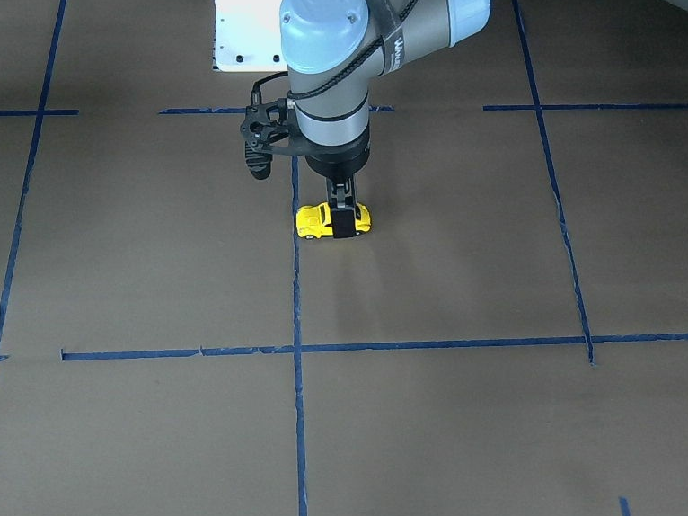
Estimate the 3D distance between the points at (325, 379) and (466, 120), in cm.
48.5
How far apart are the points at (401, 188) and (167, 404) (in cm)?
46.0
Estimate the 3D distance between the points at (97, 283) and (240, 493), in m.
0.348
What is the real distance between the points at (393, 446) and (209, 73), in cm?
66.0
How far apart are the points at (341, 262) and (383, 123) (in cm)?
25.5
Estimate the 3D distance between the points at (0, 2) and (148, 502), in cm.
88.1
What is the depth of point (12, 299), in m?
0.846
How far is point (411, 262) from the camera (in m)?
0.896
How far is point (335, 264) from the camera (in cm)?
88.5
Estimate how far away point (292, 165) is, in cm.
95.7
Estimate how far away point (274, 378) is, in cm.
81.7
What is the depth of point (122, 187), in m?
0.924
